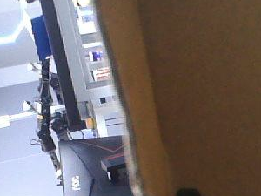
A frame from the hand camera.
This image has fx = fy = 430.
Please tell me the depth of the spot at pixel (4, 155) as seen from the camera. (Unit: centimeters) Use a full sentence.
=> The spot at pixel (4, 155) appears at a camera distance of 389 cm.
Using depth, how far is the spot at pixel (5, 8) from the spot at pixel (5, 193)? (Unit: centimeters) Use a full sentence.
=> Going straight from the spot at pixel (5, 8) to the spot at pixel (5, 193) covers 188 cm.
How far off is the spot at pixel (19, 69) from whoever took this picture? (Unit: centimeters) Use a full sentence.
=> From where the picture was taken, the spot at pixel (19, 69) is about 461 cm away.
Of the spot at pixel (5, 193) and the spot at pixel (12, 98), which one is farther from the camera? Use a full sentence.
=> Seen from the camera, of the spot at pixel (12, 98) and the spot at pixel (5, 193) the further one is the spot at pixel (12, 98).
Camera-to-spot at pixel (5, 8) range? (Unit: centimeters) Use a full sentence.
=> Relative to the camera, the spot at pixel (5, 8) sits at a depth of 438 cm.
What's the as-the-crow-flies distance from the spot at pixel (12, 98) to the spot at pixel (4, 155)? (Unit: centimeters) Use a full sentence.
=> Measured in 3D, the distance from the spot at pixel (12, 98) to the spot at pixel (4, 155) is 91 cm.
